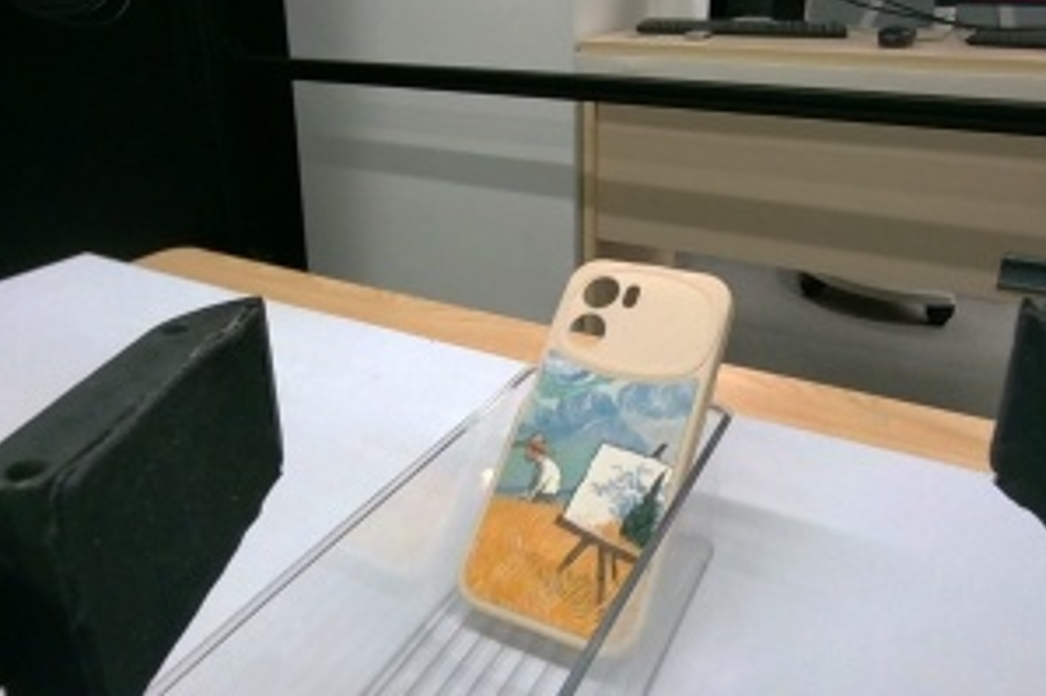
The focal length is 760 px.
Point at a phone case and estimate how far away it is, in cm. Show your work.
Pixel: (606, 435)
Edge pixels: (530, 628), (668, 270)
Apparent span = √((668 − 530)² + (628 − 270)²) = 384 px
Actual span ≈ 16.5 cm
Distance from the camera = focal length × actual span ÷ apparent span = 760 × 16.5 ÷ 384 = 32.7 cm
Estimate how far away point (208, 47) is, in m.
1.531
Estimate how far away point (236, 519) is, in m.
0.082
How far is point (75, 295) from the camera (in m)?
0.634
